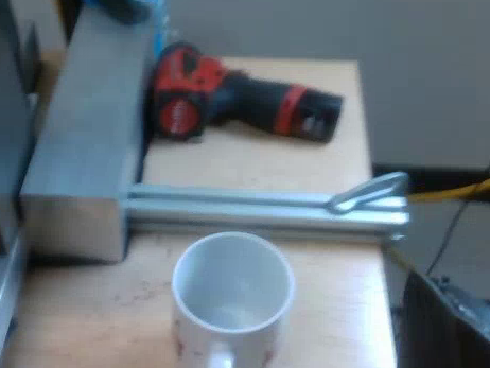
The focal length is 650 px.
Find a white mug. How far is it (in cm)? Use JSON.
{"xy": [232, 300], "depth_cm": 48.9}
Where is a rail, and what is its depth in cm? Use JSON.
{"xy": [267, 207], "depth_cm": 56.9}
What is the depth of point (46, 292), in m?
0.539
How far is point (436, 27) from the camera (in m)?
1.363
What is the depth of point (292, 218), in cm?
55.5
